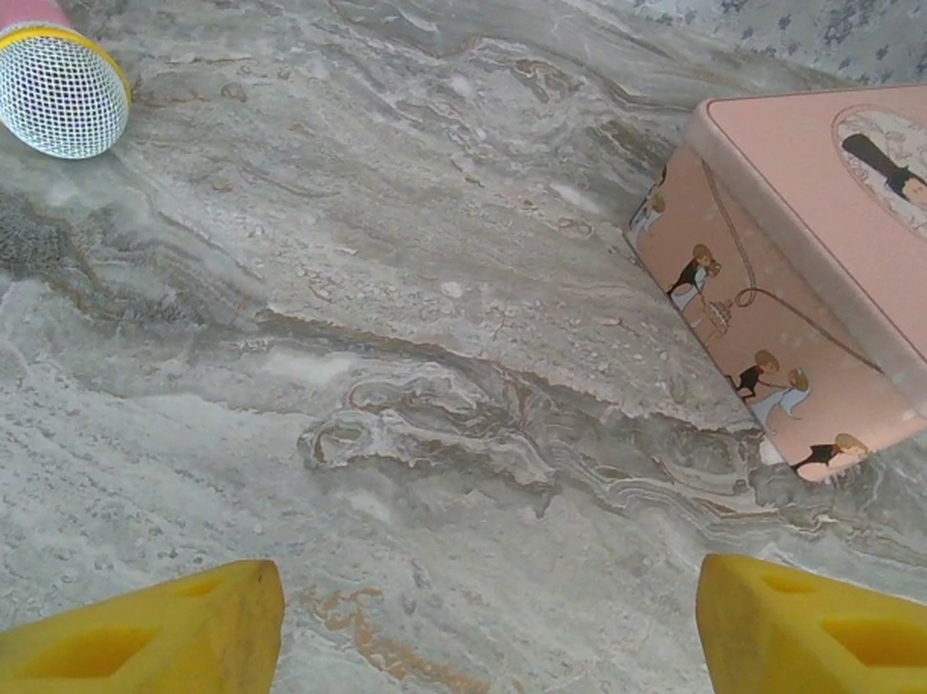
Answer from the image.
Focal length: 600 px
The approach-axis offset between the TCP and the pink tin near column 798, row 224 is 0.188 meters.
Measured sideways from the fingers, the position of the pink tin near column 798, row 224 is 0.133 meters right.
